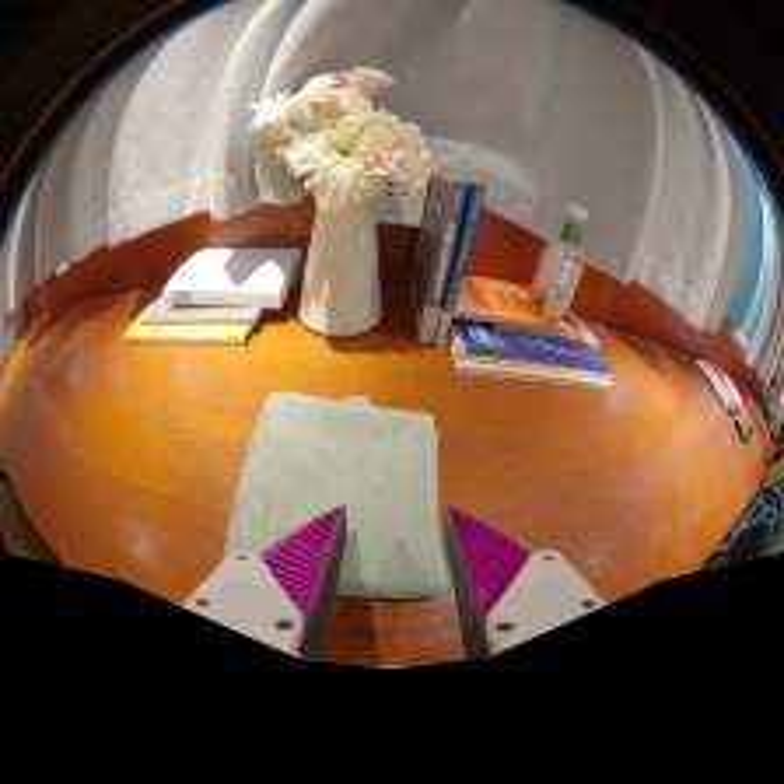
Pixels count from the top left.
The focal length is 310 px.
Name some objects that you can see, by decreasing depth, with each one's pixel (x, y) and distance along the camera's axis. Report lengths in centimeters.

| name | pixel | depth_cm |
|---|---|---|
| orange book | [484, 299] | 47.3 |
| blue book | [477, 337] | 43.3 |
| white book | [236, 278] | 41.6 |
| white book | [467, 365] | 41.2 |
| white vase | [341, 295] | 40.1 |
| yellow book | [201, 330] | 39.5 |
| clear plastic bottle | [561, 267] | 38.9 |
| dark gray book | [446, 194] | 31.3 |
| blue book | [474, 204] | 30.2 |
| green folded cloth | [306, 456] | 27.5 |
| white flower | [330, 162] | 22.6 |

